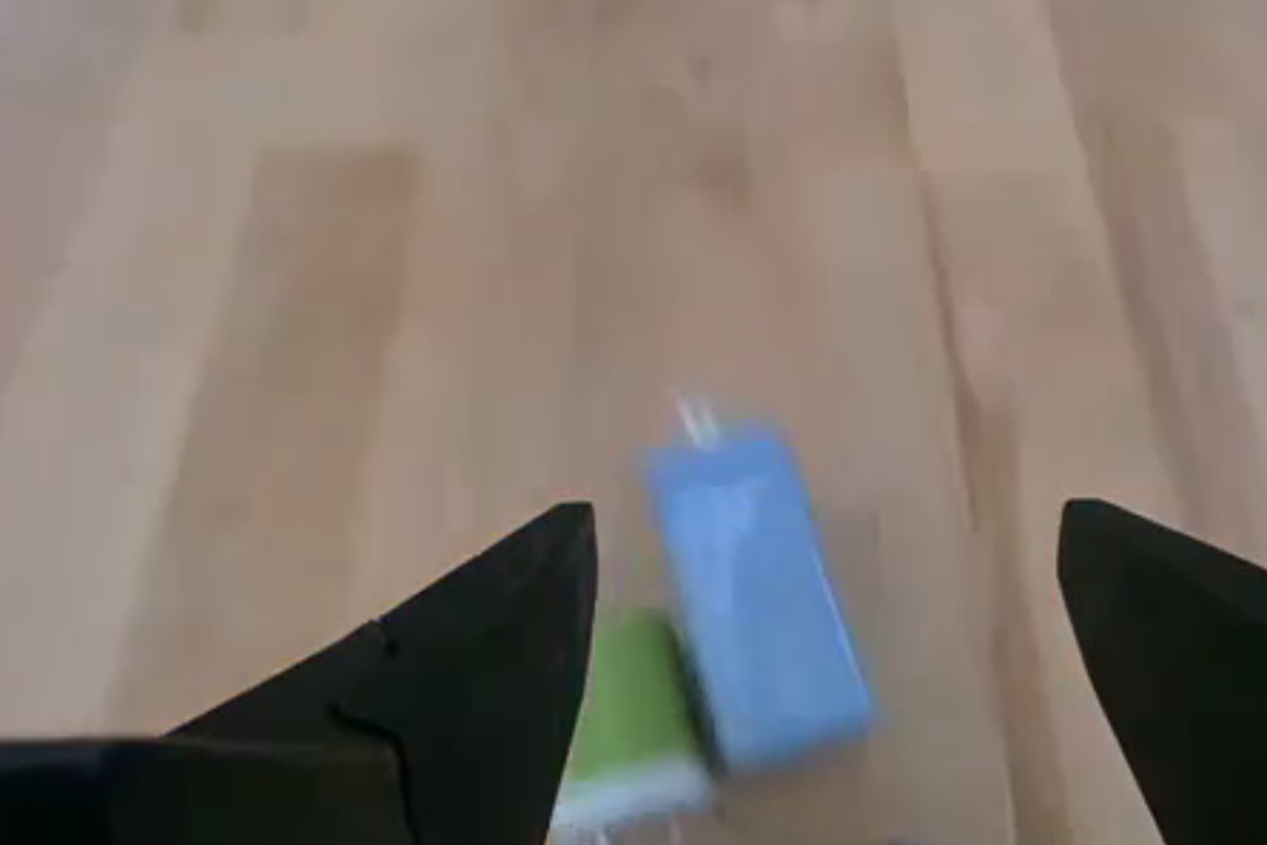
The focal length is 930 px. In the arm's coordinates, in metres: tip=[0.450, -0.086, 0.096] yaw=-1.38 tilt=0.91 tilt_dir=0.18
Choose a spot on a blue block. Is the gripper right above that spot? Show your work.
Blue block: pixel (784, 689)
Going straight down, the gripper lands at: (799, 650)
Gap right in the image ≈ -0.003 m
Gap up in the image ≈ -0.006 m
Image right, in the arm's axes = (cos(yaw), sin(yaw)) = (cos(-1.38), sin(-1.38)) = (0.190, -0.982)
Image up, in the arm's axes = (-sin(yaw), cos(yaw)) = (0.982, 0.190)
Move = gap right · image right + gap up · image up = -0.003 · (0.190, -0.982) + (-0.006) · (0.982, 0.190) = (-0.006, 0.002) m
Goal = tip + move = (0.450, -0.086) + (-0.006, 0.002) = (0.444, -0.084) m
Distance to move = √((-0.006)² + 0.002²) = 0.006 m
Lined up (within 0.02 m)? 0.006 < 0.02, so yes
